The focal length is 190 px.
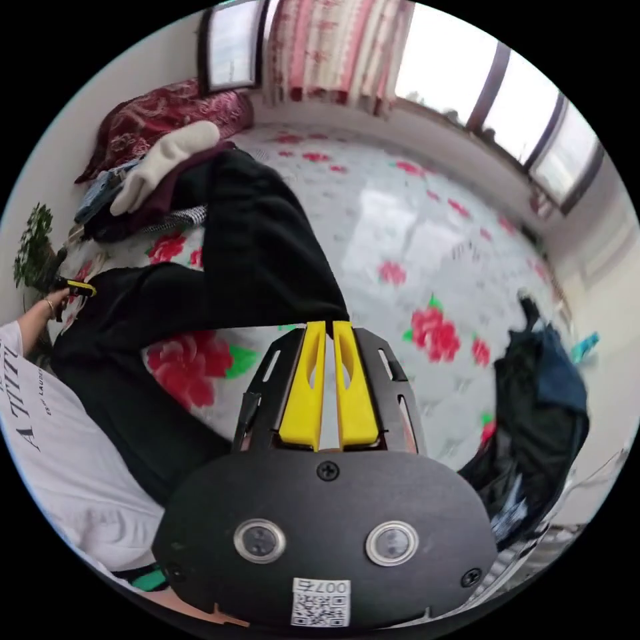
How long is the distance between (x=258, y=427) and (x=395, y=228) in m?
0.583

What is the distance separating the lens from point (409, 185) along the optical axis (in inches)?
24.79

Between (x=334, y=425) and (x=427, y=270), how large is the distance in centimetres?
42.6

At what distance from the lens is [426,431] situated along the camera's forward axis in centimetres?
28.3

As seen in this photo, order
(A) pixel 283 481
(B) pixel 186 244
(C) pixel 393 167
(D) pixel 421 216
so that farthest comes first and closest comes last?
(C) pixel 393 167, (D) pixel 421 216, (B) pixel 186 244, (A) pixel 283 481

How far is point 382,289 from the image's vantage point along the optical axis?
387mm

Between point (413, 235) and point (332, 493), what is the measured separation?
0.609 m

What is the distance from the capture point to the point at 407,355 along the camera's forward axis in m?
0.336

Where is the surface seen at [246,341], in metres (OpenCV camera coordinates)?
(-0.132, 0.023, 0.314)

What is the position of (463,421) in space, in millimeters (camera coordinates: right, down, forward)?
(293, 192, 295)

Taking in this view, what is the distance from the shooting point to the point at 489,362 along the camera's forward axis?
0.351 m

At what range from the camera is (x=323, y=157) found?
0.649 m

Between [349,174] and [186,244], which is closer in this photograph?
[186,244]

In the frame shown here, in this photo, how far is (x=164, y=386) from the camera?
0.869ft

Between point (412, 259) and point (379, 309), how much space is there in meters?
0.197

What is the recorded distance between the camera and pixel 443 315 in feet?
1.259

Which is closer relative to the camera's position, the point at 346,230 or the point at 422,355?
the point at 422,355

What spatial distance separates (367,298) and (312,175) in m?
0.558

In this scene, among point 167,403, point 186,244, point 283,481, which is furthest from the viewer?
point 186,244

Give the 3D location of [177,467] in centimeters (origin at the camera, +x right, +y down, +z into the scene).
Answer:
(-24.9, 23.9, 21.2)

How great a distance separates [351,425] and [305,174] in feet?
2.595

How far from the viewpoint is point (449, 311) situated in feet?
1.280
